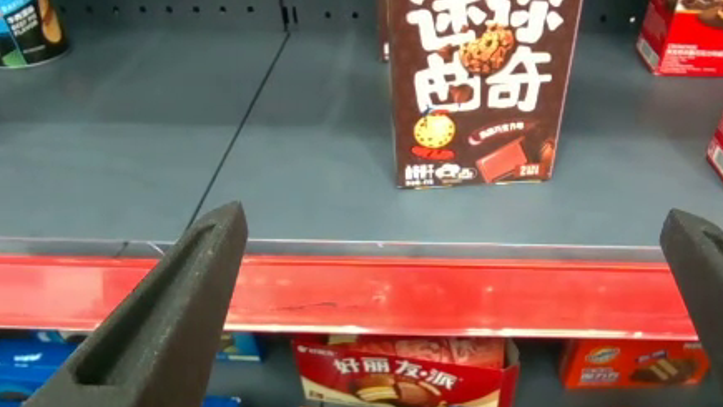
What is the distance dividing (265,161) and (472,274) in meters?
0.15

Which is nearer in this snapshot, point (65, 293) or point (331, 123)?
point (65, 293)

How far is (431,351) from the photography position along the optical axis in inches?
22.05

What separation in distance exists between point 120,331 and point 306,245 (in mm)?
194

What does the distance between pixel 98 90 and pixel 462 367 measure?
0.41m

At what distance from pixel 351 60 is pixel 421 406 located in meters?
0.39

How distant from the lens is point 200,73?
17.08 inches

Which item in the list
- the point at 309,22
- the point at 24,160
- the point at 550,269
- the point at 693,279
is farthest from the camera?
the point at 309,22

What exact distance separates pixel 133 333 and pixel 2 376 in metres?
0.60

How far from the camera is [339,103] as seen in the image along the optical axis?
1.271 ft

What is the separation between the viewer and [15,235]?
29.7 cm

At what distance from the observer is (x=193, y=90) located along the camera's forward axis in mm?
413

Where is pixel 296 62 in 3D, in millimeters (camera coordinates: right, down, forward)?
(-49, -110, 440)

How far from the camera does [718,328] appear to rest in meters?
0.09

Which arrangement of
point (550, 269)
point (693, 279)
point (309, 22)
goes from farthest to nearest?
point (309, 22), point (550, 269), point (693, 279)

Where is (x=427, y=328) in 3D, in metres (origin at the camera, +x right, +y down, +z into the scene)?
(0.034, 0.063, 0.268)

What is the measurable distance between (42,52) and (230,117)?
0.19 metres

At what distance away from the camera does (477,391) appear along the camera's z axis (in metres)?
0.57

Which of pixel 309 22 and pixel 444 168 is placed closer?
pixel 444 168

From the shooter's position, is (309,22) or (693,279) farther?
(309,22)

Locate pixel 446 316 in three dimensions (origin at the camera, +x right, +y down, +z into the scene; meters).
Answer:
(0.043, 0.057, 0.266)

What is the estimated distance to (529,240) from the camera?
0.27 metres

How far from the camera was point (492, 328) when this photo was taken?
262mm
